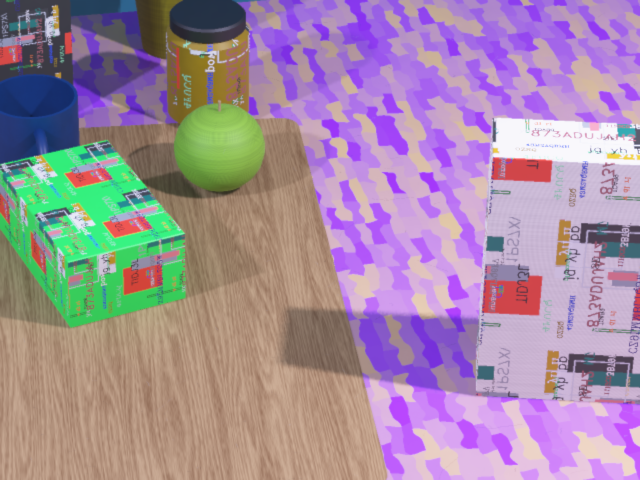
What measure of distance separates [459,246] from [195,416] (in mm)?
336

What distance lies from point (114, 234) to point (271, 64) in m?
0.44

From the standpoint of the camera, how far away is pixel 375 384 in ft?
6.37

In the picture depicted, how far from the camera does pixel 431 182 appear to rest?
2203 millimetres

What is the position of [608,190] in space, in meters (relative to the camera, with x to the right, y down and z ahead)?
(0.218, -0.037, 1.818)

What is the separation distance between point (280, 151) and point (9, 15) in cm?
27.9

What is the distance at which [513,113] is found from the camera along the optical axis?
2.31 metres

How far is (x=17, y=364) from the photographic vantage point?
1953 mm

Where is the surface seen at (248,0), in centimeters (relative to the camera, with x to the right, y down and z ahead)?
(-7.6, -25.5, 255.9)

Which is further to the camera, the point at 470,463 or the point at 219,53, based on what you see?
the point at 219,53

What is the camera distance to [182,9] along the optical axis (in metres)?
2.24

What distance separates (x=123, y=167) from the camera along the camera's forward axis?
2086 millimetres

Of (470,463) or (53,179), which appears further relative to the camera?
(53,179)

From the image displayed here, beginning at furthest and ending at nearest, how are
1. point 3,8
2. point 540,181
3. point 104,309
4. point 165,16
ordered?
1. point 165,16
2. point 3,8
3. point 104,309
4. point 540,181

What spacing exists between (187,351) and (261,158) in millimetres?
259

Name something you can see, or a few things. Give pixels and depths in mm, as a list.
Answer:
- mug [37, 116]: 2215 mm

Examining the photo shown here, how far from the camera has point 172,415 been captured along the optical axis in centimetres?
190.0

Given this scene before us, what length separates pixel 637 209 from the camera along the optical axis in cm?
182.6
